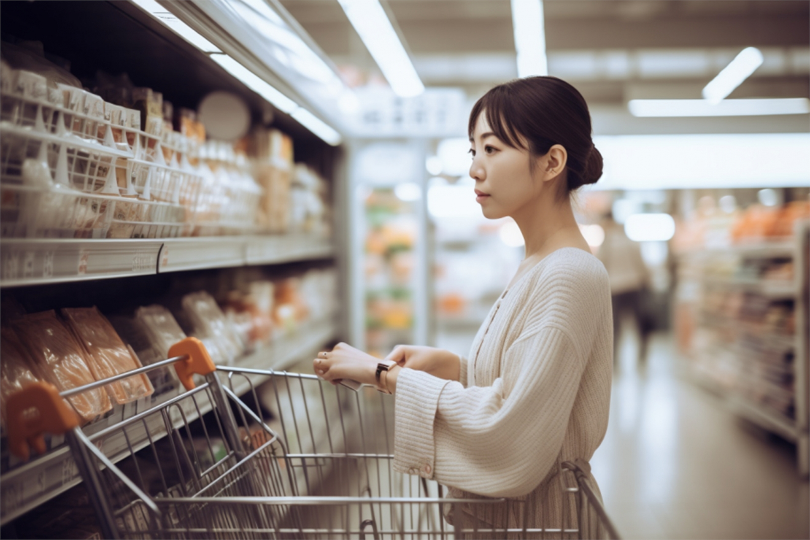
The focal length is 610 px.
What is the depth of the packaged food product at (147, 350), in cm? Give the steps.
Endpoints: (123, 314), (167, 392)
Real size ≈ 26.1 cm
Size in pixels = √((167 - 123)² + (392 - 314)²) = 90 px
Distance from the camera = focal length × real size / size in pixels = 610 × 26.1 / 90 = 176.9 cm
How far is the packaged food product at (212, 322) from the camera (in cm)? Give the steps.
Endpoints: (187, 294), (232, 362)
Real size ≈ 30.4 cm
Size in pixels = √((232 - 187)² + (362 - 294)²) = 82 px
Distance from the camera = focal length × real size / size in pixels = 610 × 30.4 / 82 = 226.1 cm
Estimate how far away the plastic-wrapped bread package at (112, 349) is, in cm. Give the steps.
Endpoints: (83, 307), (134, 400)
Real size ≈ 26.8 cm
Size in pixels = √((134 - 83)² + (400 - 307)²) = 106 px
Distance from the camera = focal length × real size / size in pixels = 610 × 26.8 / 106 = 154.2 cm
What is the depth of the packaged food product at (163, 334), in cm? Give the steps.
Endpoints: (136, 310), (167, 357)
Real size ≈ 17.4 cm
Size in pixels = √((167 - 136)² + (357 - 310)²) = 56 px
Distance from the camera = focal length × real size / size in pixels = 610 × 17.4 / 56 = 189.5 cm
